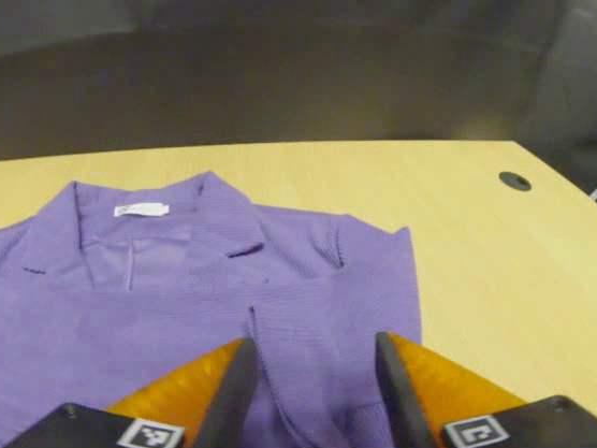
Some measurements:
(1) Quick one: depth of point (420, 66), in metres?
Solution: 0.44 meters.
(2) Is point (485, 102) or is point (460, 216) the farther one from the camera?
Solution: Point (485, 102).
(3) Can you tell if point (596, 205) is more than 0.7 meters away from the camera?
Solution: No.
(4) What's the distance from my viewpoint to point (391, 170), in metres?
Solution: 0.44 meters.
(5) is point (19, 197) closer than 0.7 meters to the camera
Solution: Yes.
